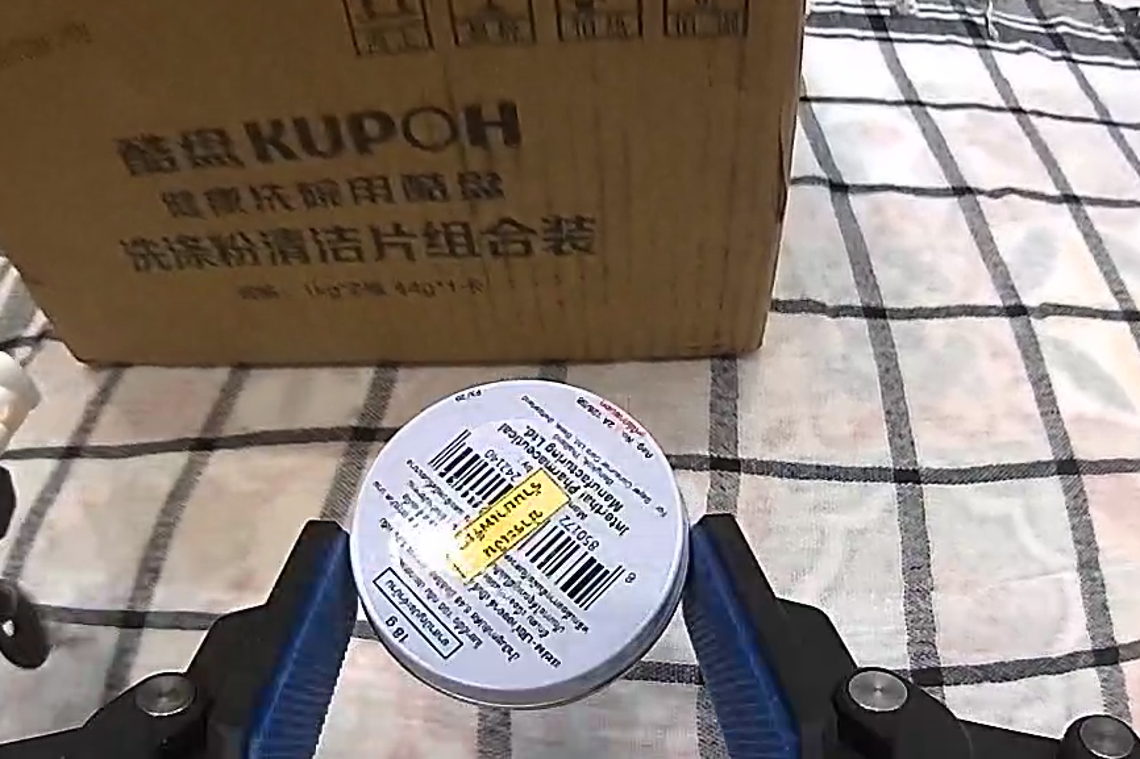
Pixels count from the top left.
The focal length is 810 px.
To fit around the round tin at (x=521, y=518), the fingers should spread 4.7cm.
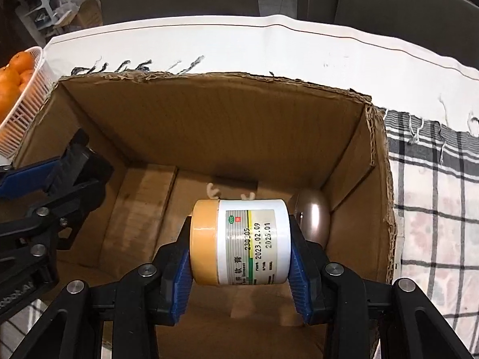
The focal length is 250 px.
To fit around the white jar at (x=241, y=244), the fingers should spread 3.9cm.
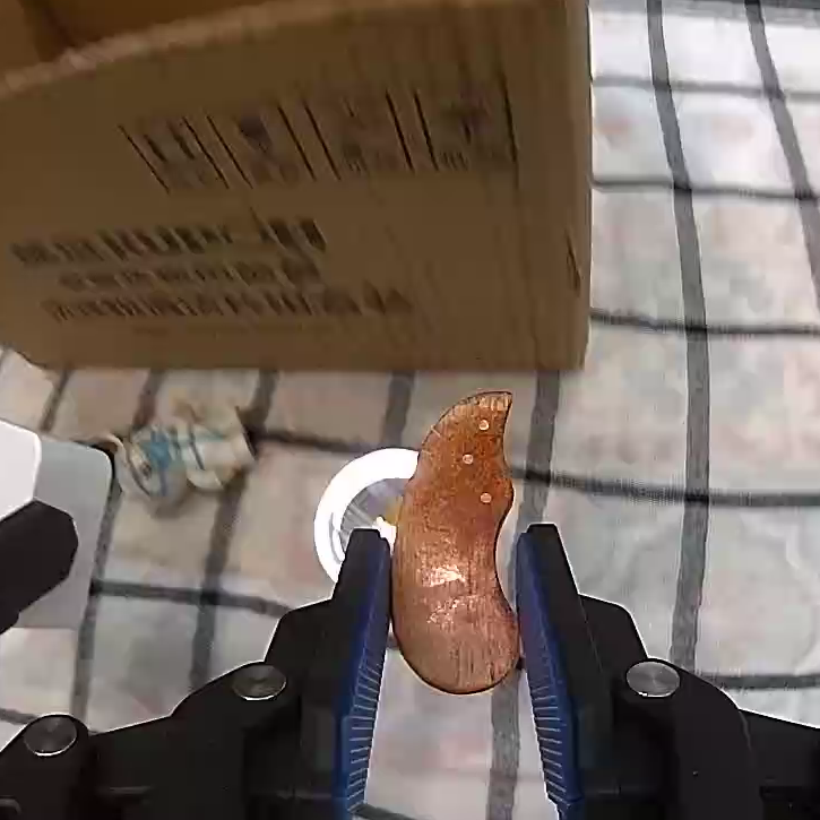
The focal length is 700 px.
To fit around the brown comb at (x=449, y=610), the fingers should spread 1.8cm.
